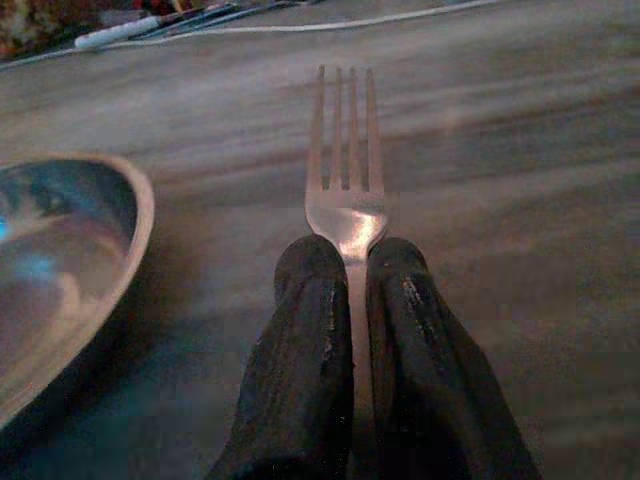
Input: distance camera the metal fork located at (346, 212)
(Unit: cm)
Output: roughly 12.6 centimeters
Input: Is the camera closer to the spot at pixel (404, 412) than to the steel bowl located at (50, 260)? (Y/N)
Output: Y
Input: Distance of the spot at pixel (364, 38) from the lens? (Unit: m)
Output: roughly 0.290 meters
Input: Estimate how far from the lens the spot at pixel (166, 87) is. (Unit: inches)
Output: roughly 11.6 inches
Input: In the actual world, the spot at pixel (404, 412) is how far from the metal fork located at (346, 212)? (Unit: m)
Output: roughly 0.073 meters
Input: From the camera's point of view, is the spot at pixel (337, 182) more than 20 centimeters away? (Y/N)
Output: N
